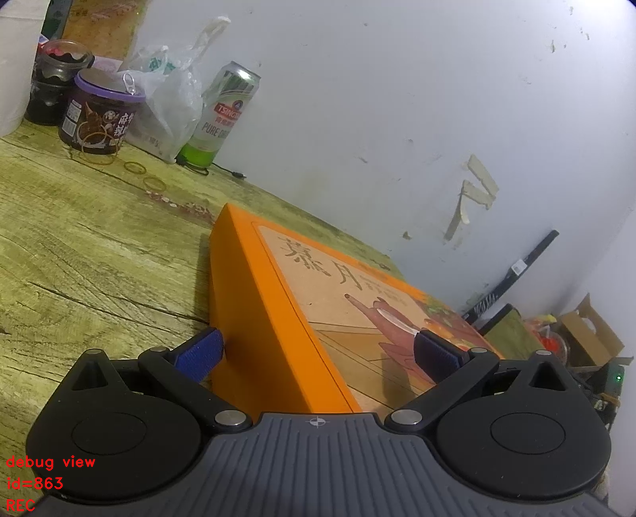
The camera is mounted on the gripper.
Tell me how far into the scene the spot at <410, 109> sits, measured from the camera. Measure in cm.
49.1 centimetres
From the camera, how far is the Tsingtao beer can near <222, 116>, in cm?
36.5 centimetres
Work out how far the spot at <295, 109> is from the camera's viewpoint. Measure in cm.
44.6 centimetres
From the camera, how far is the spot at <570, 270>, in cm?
113.0 centimetres
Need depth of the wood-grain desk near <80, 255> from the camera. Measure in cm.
16.3 centimetres
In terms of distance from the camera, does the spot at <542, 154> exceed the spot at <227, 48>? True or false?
True
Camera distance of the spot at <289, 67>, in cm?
39.9 centimetres
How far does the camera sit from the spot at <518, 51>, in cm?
44.1 centimetres
